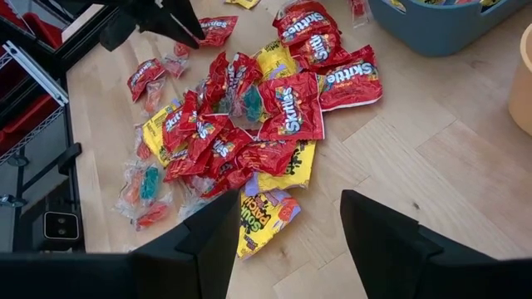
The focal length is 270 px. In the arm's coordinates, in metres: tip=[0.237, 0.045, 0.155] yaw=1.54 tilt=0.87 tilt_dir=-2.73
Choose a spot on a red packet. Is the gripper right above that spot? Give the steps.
Red packet: at (291, 92)
Where the gripper would land: (361, 236)
Offset right in the picture ≈ -0.054 m
Offset up in the picture ≈ 0.157 m
Picture right, in the arm's axes = (cos(yaw), sin(yaw)) = (cos(1.54), sin(1.54)) = (0.031, 1.000)
Picture up, in the arm's axes = (-sin(yaw), cos(yaw)) = (-1.000, 0.031)
Move = offset right × picture right + offset up × picture up = -0.054 × (0.031, 1.000) + 0.157 × (-1.000, 0.031) = (-0.159, -0.049) m
New position = tip + move = (0.237, 0.045) + (-0.159, -0.049) = (0.078, -0.004) m
Distance to move = √((-0.159)² + (-0.049)²) = 0.166 m
Lined up (within 0.02 m)? 0.166 ≥ 0.02, so no
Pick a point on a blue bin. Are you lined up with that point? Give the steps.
Blue bin: at (436, 28)
Where the gripper would land: (361, 236)
Offset right in the picture ≈ 0.093 m
Offset up in the picture ≈ 0.167 m
Picture right, in the arm's axes = (cos(yaw), sin(yaw)) = (cos(1.54), sin(1.54)) = (0.031, 1.000)
Picture up, in the arm's axes = (-sin(yaw), cos(yaw)) = (-1.000, 0.031)
Move = offset right × picture right + offset up × picture up = 0.093 × (0.031, 1.000) + 0.167 × (-1.000, 0.031) = (-0.164, 0.098) m
New position = tip + move = (0.237, 0.045) + (-0.164, 0.098) = (0.073, 0.143) m
Distance to move = √((-0.164)² + 0.098²) = 0.191 m
Lined up (within 0.02 m)? 0.191 ≥ 0.02, so no
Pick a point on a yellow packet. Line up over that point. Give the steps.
Yellow packet: at (270, 208)
Where the gripper would land: (361, 236)
Offset right in the picture ≈ -0.083 m
Offset up in the picture ≈ 0.029 m
Picture right, in the arm's axes = (cos(yaw), sin(yaw)) = (cos(1.54), sin(1.54)) = (0.031, 1.000)
Picture up, in the arm's axes = (-sin(yaw), cos(yaw)) = (-1.000, 0.031)
Move = offset right × picture right + offset up × picture up = -0.083 × (0.031, 1.000) + 0.029 × (-1.000, 0.031) = (-0.032, -0.082) m
New position = tip + move = (0.237, 0.045) + (-0.032, -0.082) = (0.205, -0.037) m
Distance to move = √((-0.032)² + (-0.082)²) = 0.088 m
Lined up before moving (within 0.02 m)? 0.088 ≥ 0.02, so no
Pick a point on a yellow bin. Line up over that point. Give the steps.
Yellow bin: at (516, 91)
Where the gripper would land: (361, 236)
Offset right in the picture ≈ 0.131 m
Offset up in the picture ≈ 0.097 m
Picture right, in the arm's axes = (cos(yaw), sin(yaw)) = (cos(1.54), sin(1.54)) = (0.031, 1.000)
Picture up, in the arm's axes = (-sin(yaw), cos(yaw)) = (-1.000, 0.031)
Move = offset right × picture right + offset up × picture up = 0.131 × (0.031, 1.000) + 0.097 × (-1.000, 0.031) = (-0.093, 0.134) m
New position = tip + move = (0.237, 0.045) + (-0.093, 0.134) = (0.144, 0.179) m
Distance to move = √((-0.093)² + 0.134²) = 0.163 m
Lined up before moving (within 0.02 m)? 0.163 ≥ 0.02, so no
